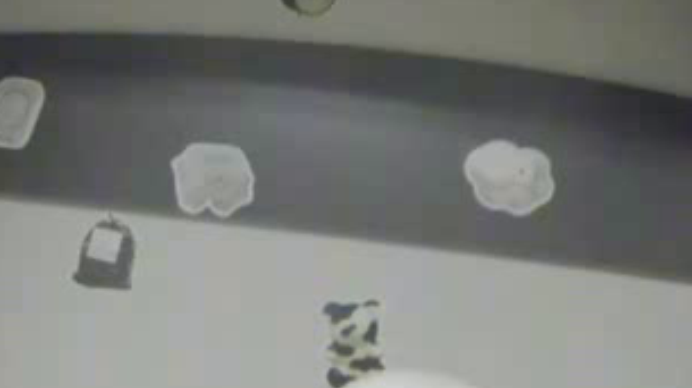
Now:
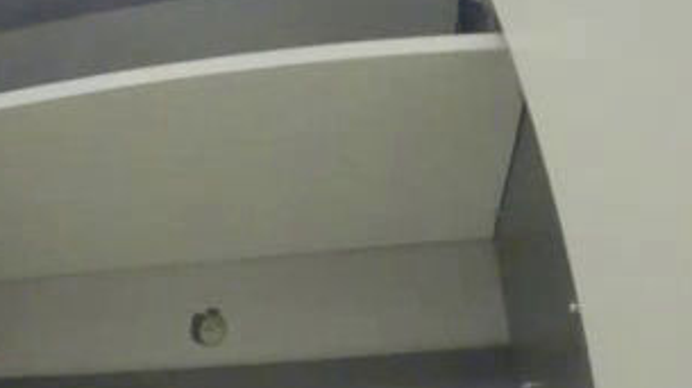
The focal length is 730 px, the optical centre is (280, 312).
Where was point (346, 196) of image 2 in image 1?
out of view
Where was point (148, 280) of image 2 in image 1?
out of view
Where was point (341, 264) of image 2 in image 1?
out of view
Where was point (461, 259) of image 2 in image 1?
out of view
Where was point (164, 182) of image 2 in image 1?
out of view
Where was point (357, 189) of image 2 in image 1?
out of view
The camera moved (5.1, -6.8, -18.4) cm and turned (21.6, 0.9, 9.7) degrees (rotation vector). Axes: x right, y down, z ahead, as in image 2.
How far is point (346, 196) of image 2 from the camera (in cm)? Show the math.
Same point in image 1: out of view, so can't triangulate
Depth ≈ 54.8 cm
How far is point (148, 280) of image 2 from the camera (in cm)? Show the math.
Same point in image 1: out of view, so can't triangulate
Depth ≈ 66.1 cm
